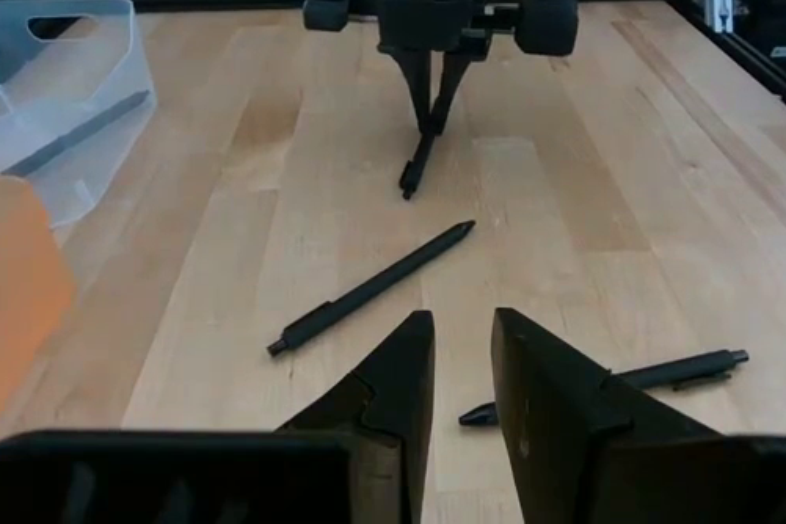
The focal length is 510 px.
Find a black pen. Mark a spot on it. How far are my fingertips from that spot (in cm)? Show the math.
Where the fingertips would meet: pixel (461, 335), depth ≈ 11.0 cm
Black pen: pixel (331, 312), depth ≈ 25.8 cm
Forward = object depth − fingertip depth = 25.8 − 11.0 = 14.8 cm
Right of the fingertips ≈ -5.2 cm
Down from the fingertips ≈ 1.4 cm
Total distance = √(forward² + right² + down²) = √(14.8² + (-5.2)² + 1.4²) = 15.7 cm
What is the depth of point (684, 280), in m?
0.280
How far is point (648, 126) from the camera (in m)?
0.397
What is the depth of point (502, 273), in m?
0.285
